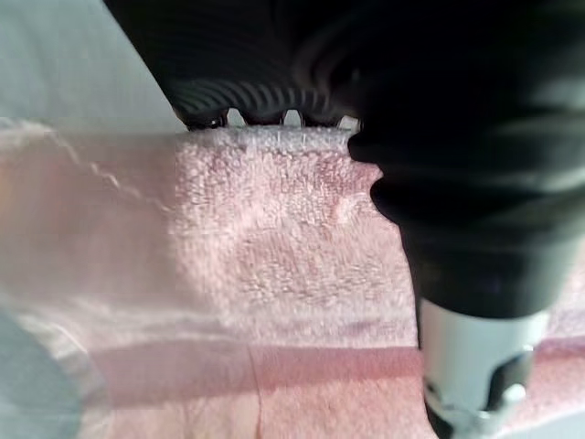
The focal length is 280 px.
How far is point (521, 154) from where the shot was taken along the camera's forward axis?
0.050 metres

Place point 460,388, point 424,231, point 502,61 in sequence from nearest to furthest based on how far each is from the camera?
1. point 502,61
2. point 424,231
3. point 460,388

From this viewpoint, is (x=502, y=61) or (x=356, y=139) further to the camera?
(x=356, y=139)

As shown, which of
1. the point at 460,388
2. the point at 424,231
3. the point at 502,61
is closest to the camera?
the point at 502,61

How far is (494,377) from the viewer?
82 mm

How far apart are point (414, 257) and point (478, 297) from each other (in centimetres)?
1.8

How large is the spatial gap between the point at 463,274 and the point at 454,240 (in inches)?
0.41

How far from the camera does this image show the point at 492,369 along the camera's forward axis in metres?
0.081

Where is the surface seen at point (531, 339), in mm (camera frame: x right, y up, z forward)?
(60, -27, 75)

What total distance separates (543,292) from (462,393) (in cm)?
4.4

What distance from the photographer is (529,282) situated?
6.4 centimetres

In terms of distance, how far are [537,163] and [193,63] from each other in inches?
2.91

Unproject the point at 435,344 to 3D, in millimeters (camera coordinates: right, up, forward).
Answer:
(41, -32, 87)

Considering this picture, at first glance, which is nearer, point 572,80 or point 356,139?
point 572,80

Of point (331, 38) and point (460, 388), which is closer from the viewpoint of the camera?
point (331, 38)

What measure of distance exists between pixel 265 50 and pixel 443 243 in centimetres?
5.7

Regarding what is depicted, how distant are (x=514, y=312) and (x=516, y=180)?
0.035 metres

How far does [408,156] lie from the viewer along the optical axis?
0.060 metres

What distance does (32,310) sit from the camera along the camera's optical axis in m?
0.186

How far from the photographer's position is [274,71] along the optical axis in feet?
0.220

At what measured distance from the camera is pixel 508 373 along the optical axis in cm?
8.0

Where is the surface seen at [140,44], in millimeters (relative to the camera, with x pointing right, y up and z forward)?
(-36, 43, 65)

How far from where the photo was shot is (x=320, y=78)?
6.2 cm
